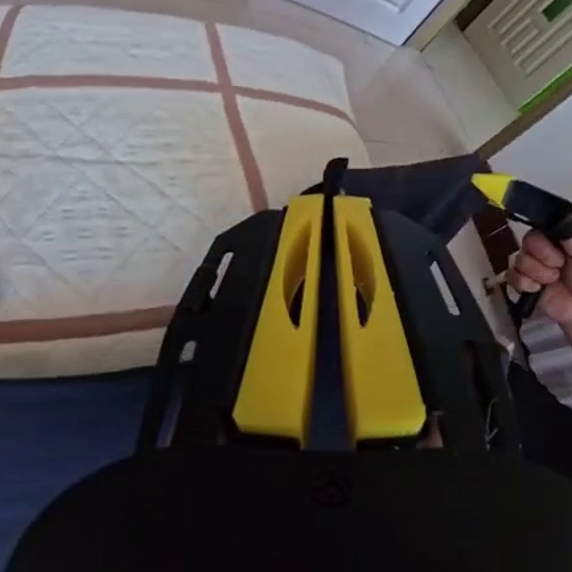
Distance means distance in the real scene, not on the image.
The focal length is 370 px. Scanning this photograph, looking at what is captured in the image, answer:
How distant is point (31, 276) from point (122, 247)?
5.8 centimetres

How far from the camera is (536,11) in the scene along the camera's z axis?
5.789ft

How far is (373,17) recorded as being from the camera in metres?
1.474

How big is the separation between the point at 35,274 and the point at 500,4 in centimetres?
327.7

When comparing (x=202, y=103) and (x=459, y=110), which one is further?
(x=459, y=110)

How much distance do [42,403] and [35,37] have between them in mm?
276

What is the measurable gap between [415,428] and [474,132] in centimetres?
212.7

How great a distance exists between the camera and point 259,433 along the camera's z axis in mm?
70

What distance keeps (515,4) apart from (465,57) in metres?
0.636

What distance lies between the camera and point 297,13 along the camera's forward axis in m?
1.358

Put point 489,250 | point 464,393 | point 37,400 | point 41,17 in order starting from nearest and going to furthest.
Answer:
1. point 464,393
2. point 37,400
3. point 41,17
4. point 489,250

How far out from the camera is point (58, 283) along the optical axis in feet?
0.637

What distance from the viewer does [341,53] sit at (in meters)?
1.406

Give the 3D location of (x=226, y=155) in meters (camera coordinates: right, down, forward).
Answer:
(-0.045, -0.096, 0.262)

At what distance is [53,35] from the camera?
0.744 feet

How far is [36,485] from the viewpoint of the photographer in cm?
14.5

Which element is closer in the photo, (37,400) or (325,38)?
(37,400)

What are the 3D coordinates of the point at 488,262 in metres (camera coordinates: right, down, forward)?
(0.778, -0.067, 1.306)

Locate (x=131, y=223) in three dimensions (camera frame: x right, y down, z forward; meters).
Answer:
(-0.098, -0.036, 0.221)

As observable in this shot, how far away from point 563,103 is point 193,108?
4.363 feet

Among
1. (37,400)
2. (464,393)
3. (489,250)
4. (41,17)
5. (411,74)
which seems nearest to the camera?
(464,393)

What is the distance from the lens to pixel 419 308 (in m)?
0.083

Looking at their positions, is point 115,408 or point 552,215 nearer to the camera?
point 115,408
